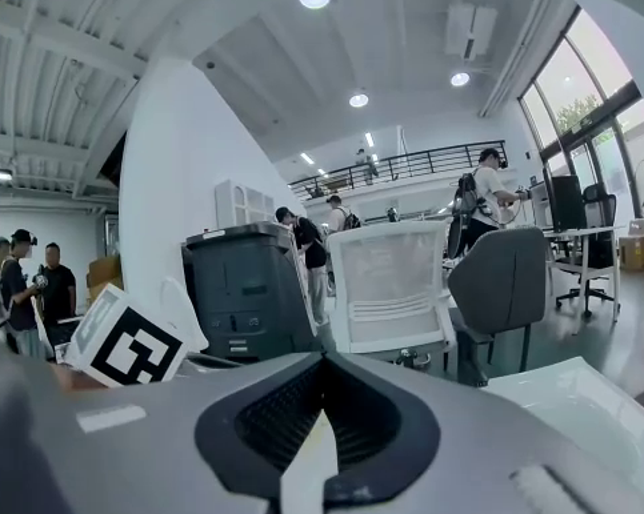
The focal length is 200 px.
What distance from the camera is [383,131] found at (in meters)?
5.107

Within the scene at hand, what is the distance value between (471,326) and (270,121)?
6405 mm

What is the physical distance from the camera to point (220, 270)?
0.944 meters

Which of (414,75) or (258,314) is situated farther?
(414,75)

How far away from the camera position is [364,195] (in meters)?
5.470

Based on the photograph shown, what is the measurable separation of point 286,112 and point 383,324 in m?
6.046

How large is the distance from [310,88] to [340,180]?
9.114ft

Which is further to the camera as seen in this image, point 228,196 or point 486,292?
point 228,196

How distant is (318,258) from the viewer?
226.6cm

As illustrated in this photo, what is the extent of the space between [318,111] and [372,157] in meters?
2.167

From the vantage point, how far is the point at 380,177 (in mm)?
5596

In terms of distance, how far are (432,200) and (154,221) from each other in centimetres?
587.1

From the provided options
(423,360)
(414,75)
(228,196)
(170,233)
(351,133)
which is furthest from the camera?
(351,133)

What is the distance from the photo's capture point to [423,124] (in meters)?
4.671

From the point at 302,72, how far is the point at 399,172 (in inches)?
145.37

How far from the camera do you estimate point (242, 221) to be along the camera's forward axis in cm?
235.8

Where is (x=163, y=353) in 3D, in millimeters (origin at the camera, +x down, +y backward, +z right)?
(73, -119, -118)

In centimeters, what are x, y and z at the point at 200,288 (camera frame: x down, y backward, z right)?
(16.8, -96.6, -64.4)

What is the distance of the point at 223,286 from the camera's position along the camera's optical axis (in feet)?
3.095

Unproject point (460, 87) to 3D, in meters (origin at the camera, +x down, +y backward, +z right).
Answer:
(-4.432, -3.621, 3.623)

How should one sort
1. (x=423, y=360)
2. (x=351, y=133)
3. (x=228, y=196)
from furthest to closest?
(x=351, y=133), (x=228, y=196), (x=423, y=360)

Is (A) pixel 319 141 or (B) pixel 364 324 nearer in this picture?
(B) pixel 364 324

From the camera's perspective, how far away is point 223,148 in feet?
7.857
